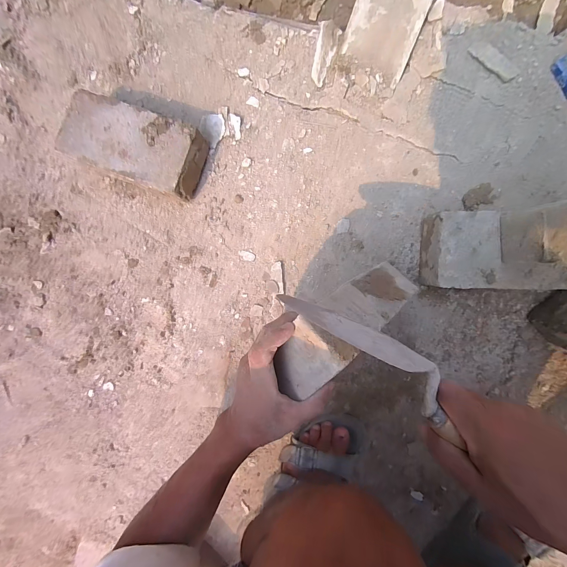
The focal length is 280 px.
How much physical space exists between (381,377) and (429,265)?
201 mm

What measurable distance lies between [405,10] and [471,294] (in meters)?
0.436

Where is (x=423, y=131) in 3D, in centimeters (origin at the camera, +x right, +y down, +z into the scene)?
(22.3, -24.0, 43.8)

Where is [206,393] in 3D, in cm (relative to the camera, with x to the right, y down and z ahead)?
(-13.2, 19.0, 47.5)

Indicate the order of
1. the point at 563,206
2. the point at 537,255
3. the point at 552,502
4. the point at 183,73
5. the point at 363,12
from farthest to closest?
the point at 183,73, the point at 363,12, the point at 537,255, the point at 563,206, the point at 552,502

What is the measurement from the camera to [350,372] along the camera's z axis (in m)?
0.462

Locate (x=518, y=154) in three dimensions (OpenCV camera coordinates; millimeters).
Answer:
(365, -200, 428)

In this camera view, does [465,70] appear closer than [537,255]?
No

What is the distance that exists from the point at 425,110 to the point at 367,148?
0.105 m

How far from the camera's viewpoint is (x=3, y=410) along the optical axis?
0.501m

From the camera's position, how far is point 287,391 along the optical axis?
0.290 metres

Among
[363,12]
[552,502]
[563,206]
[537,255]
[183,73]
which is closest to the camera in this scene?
[552,502]

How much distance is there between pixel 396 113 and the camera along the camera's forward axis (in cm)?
43.5

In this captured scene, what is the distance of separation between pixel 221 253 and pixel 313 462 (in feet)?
1.191

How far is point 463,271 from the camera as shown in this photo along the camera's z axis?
387mm

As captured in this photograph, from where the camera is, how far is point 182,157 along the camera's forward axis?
1.309 ft

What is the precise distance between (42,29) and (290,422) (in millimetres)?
745

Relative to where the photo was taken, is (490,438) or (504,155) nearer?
(490,438)

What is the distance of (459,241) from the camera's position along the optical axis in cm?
38.3

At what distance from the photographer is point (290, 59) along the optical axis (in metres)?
0.439

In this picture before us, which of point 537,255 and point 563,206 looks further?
point 537,255

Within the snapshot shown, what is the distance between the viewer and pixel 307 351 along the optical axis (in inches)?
10.17

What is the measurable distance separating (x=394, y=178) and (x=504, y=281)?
0.218 meters
